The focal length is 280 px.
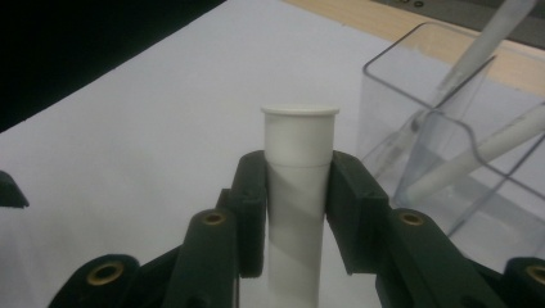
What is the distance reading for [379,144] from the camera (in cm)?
18.3

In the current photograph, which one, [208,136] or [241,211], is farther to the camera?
[208,136]

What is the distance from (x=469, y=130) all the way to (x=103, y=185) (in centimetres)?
29.0

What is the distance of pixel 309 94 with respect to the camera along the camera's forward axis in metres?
0.294

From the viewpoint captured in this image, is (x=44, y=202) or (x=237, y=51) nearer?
(x=44, y=202)

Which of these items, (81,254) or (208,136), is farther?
(208,136)

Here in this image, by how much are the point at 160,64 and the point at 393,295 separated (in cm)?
38.3

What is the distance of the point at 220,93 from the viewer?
0.317 m

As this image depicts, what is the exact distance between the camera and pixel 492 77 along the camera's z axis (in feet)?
0.539

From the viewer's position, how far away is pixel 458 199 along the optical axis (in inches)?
6.10

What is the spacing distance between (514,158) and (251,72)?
0.261 meters

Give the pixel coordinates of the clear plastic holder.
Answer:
[451, 146]

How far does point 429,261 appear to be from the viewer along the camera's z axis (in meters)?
0.054

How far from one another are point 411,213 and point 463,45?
13.8cm

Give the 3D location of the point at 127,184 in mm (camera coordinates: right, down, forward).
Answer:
(-136, 28, 262)

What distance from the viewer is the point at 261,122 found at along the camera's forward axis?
28.1cm

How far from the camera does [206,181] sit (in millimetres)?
250

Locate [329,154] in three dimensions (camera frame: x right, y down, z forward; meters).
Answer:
(0.017, 0.000, 0.083)

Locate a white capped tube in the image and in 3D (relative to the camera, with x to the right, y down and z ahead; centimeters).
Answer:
(296, 193), at (0.7, 1.1, 8.1)
